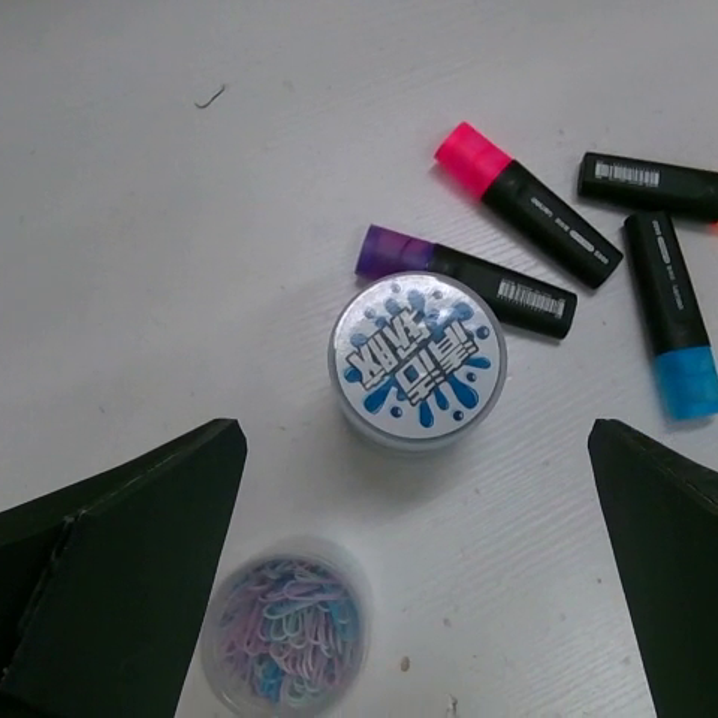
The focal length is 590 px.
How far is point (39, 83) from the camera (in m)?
0.289
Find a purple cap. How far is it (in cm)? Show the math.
Position in the image: (389, 253)
Opposite edges: (362, 249), (425, 268)
Apparent size = sqrt((425 - 362)**2 + (268 - 249)**2) = 66 px
Physical size ~ 3.0 cm
Distance = focal length * physical size / apparent size = 590 * 3.0 / 66 = 26.8 cm
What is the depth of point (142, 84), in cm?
29.4
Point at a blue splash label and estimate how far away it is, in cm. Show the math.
Position in the image: (419, 358)
Opposite edges: (332, 356), (504, 356)
Apparent size = 504 - 332 = 172 px
Physical size ~ 6.1 cm
Distance = focal length * physical size / apparent size = 590 * 6.1 / 172 = 20.9 cm
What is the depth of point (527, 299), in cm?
27.4
